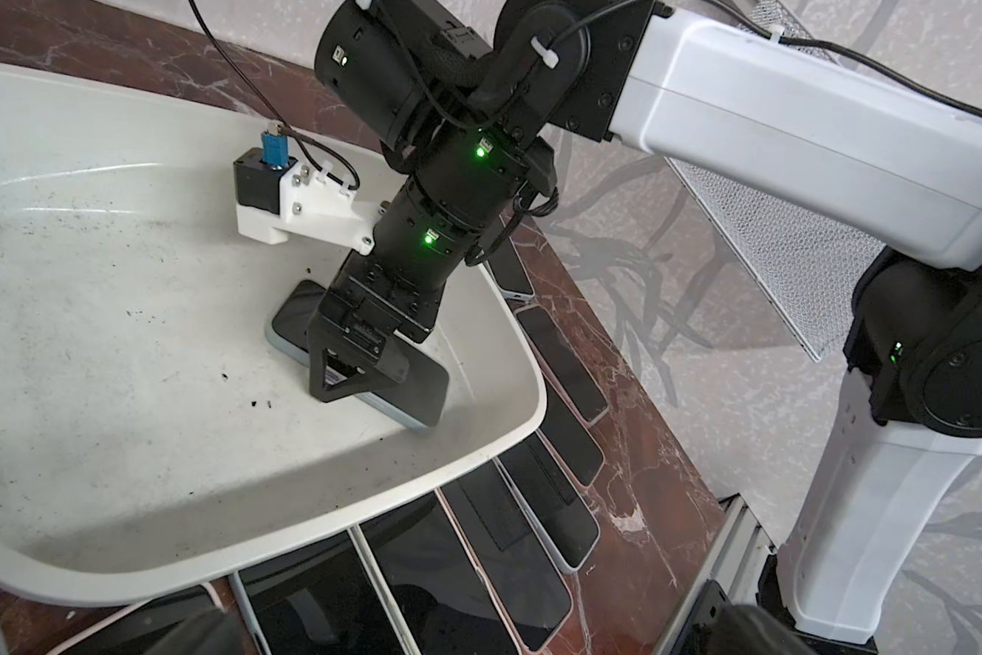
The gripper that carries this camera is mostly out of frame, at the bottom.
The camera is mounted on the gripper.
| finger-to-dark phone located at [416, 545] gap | 26.1cm |
